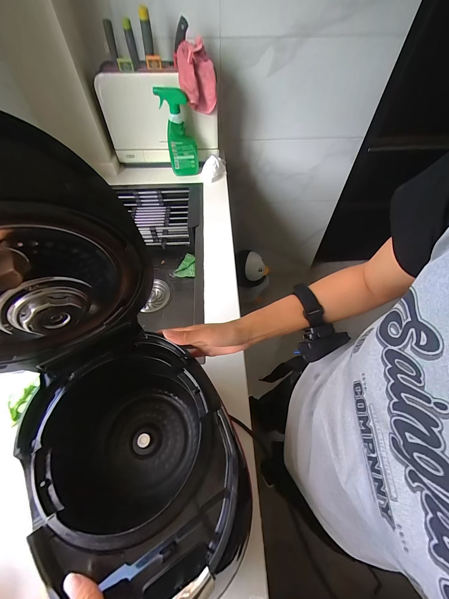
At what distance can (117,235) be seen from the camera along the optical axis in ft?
0.86

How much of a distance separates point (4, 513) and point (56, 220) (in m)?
0.51

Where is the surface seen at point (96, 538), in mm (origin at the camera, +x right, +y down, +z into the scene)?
(-134, 250, 270)

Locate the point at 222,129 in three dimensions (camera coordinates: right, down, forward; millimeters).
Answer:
(-7, -621, 942)

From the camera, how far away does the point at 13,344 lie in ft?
0.98

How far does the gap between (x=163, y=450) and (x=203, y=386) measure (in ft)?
0.45

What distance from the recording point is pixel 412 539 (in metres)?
0.19

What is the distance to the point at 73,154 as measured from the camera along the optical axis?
0.20 metres

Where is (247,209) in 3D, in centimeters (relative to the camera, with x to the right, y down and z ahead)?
(12.6, -48.6, 140.0)

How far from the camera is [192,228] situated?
80.7 cm

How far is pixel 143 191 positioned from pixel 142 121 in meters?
0.21

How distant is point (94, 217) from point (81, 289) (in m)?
0.10

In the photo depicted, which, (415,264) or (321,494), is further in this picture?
(321,494)

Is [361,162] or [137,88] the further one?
[361,162]

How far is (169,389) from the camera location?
17.98 inches

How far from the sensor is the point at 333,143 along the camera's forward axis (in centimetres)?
109.0

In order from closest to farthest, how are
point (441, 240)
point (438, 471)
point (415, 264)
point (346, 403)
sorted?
point (438, 471), point (441, 240), point (415, 264), point (346, 403)

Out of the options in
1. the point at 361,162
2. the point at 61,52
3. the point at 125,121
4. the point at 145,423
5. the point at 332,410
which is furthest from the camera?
the point at 361,162

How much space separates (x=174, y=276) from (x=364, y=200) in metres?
1.14

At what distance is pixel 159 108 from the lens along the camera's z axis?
0.79m

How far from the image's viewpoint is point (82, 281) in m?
0.29

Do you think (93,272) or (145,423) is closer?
(93,272)

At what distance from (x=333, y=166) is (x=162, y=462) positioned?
130.0 cm
